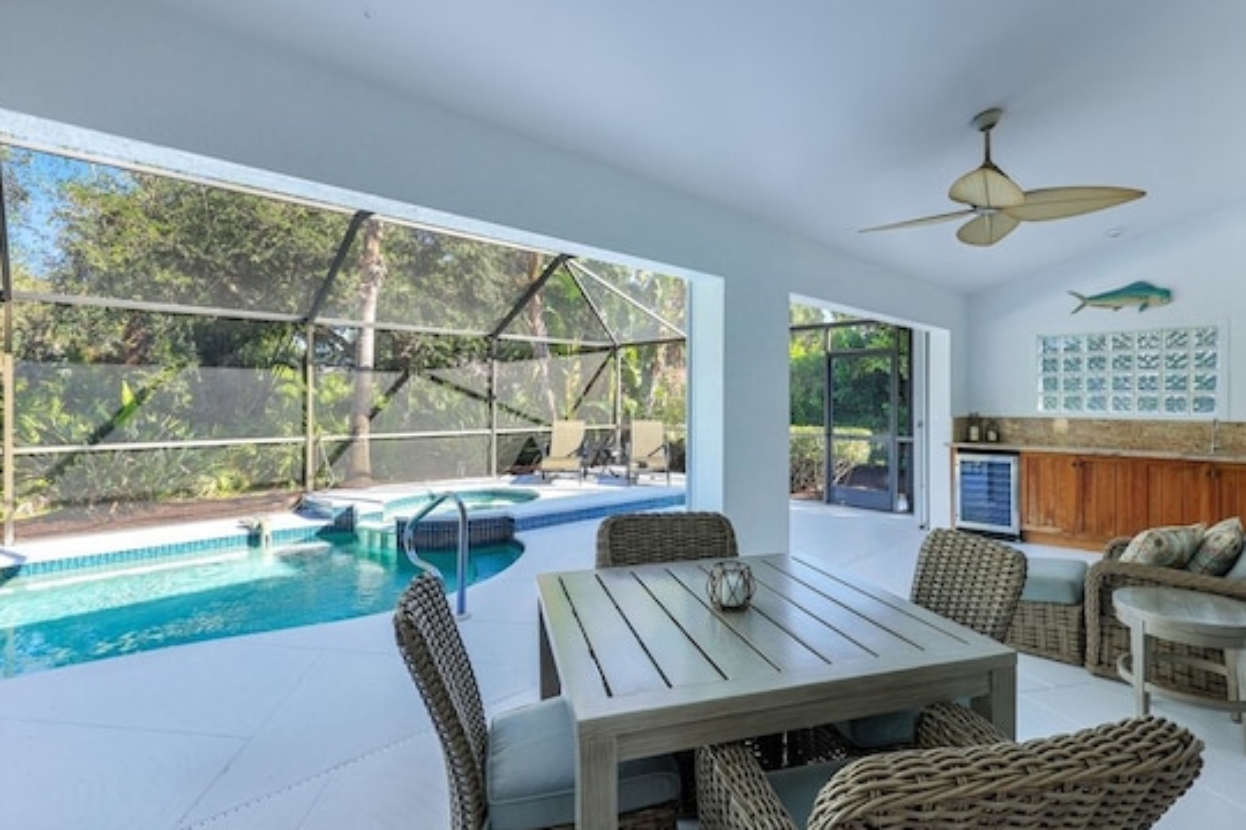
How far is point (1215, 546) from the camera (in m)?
2.959
